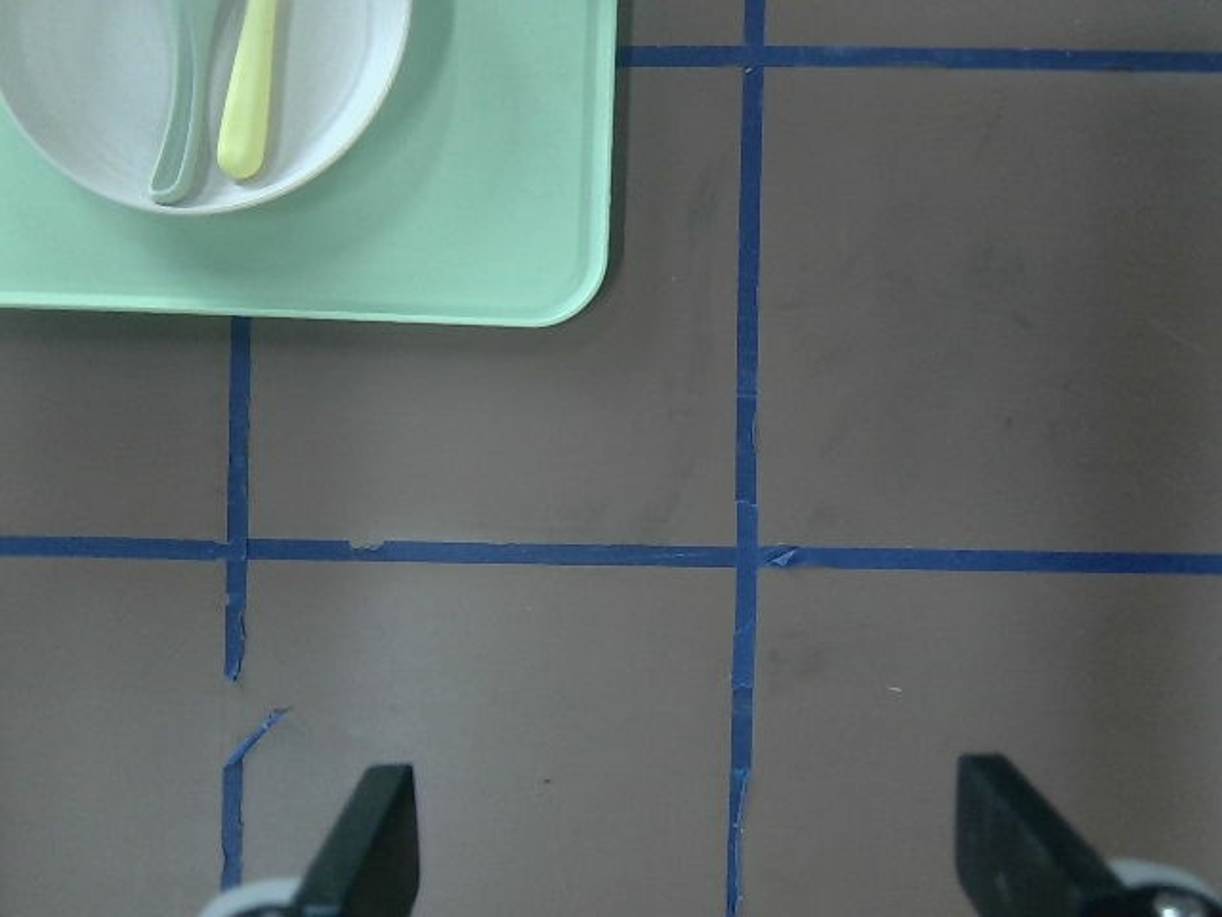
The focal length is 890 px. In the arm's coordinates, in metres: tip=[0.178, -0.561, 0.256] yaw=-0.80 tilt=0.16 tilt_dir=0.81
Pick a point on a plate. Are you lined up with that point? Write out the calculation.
Plate: at (86, 77)
Going straight down, the gripper lands at: (650, 613)
Gap right in the image ≈ -0.260 m
Gap up in the image ≈ 0.257 m
Image right, in the arm's axes = (cos(yaw), sin(yaw)) = (cos(-0.80), sin(-0.80)) = (0.697, -0.717)
Image up, in the arm's axes = (-sin(yaw), cos(yaw)) = (0.717, 0.697)
Move = gap right × image right + gap up × image up = -0.260 × (0.697, -0.717) + 0.257 × (0.717, 0.697) = (0.003, 0.366) m
Goal = tip + move = (0.178, -0.561) + (0.003, 0.366) = (0.181, -0.195) m
Length of the move = √(0.003² + 0.366²) = 0.366 m
Lined up (within 0.02 m)? 0.366 ≥ 0.02, so no
